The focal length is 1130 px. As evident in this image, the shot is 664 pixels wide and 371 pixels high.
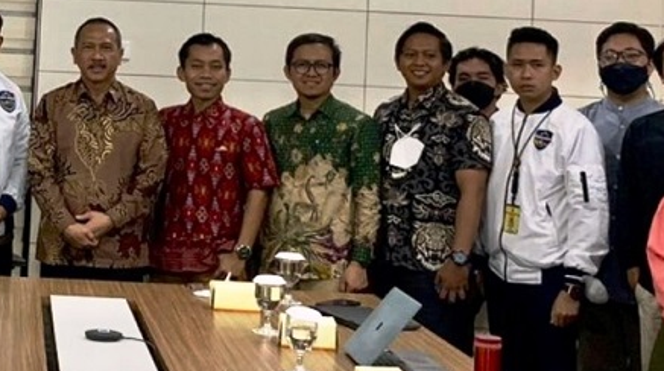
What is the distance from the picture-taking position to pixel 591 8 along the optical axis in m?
5.85

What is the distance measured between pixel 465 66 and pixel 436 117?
0.90m

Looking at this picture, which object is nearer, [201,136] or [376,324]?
[376,324]

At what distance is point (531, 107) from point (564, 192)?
1.10ft

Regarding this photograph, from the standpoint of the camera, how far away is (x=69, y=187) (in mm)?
4171

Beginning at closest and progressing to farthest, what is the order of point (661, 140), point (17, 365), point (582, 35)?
1. point (17, 365)
2. point (661, 140)
3. point (582, 35)

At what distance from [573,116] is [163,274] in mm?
1641

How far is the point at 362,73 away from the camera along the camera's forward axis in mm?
5694

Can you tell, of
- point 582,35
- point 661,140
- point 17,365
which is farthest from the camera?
point 582,35

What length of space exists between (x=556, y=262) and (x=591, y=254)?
0.40 feet

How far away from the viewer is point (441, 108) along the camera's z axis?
14.1 ft

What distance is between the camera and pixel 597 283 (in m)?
4.11

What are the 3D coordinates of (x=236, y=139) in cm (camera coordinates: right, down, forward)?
(-37, -18, 431)

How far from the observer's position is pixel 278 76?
5614 millimetres

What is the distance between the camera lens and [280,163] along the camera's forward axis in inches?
172

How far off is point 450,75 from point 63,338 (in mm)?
2967

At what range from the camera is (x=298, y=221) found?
169 inches

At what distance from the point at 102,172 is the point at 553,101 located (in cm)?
168

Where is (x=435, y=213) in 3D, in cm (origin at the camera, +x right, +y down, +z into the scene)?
(38, 10, 425)

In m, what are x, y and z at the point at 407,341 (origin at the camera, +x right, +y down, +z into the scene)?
(0.19, 0.38, 2.85)

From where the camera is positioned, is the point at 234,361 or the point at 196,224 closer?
the point at 234,361

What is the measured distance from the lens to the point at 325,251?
13.9ft

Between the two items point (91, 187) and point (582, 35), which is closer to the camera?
point (91, 187)
